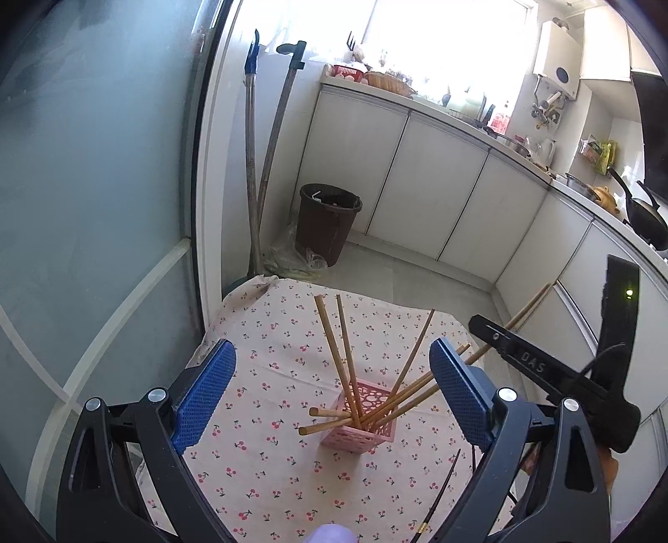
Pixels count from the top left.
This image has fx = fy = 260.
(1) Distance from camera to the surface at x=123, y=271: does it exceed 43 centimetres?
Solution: Nope.
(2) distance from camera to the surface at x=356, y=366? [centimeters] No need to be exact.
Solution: ~44 centimetres.
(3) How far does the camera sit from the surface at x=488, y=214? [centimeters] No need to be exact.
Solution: ~108 centimetres.
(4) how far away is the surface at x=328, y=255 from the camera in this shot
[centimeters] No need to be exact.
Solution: ~107 centimetres.
